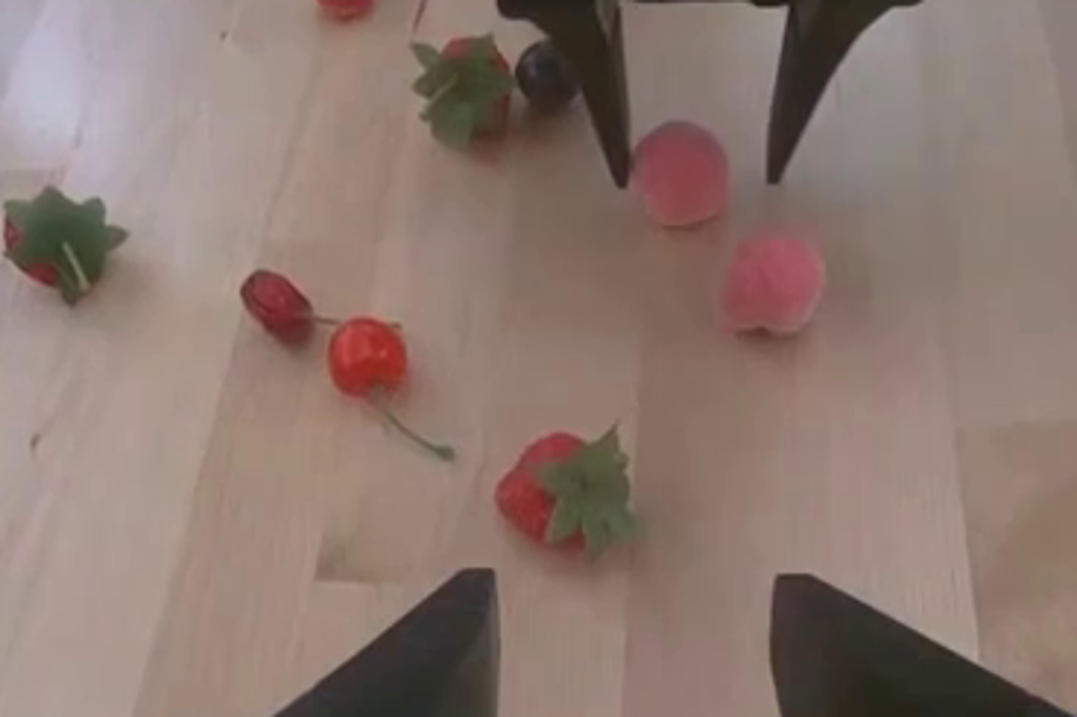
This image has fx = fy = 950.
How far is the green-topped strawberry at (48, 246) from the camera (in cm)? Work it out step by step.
Physical size ≈ 3.1 cm
Endpoints: (29, 273), (80, 202)
Size in the image = √((80 − 29)² + (273 − 202)²) = 87 px
Distance = focal length × physical size ÷ size in the image = 950 × 3.1 ÷ 87 = 33.9 cm
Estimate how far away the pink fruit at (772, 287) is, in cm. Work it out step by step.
Physical size ≈ 2.8 cm
Endpoints: (768, 330), (779, 234)
Size in the image = √((779 − 768)² + (330 − 234)²) = 97 px
Distance = focal length × physical size ÷ size in the image = 950 × 2.8 ÷ 97 = 27.4 cm
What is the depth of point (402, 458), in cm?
29.8
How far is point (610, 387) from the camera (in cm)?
29.9
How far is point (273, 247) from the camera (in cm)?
34.5
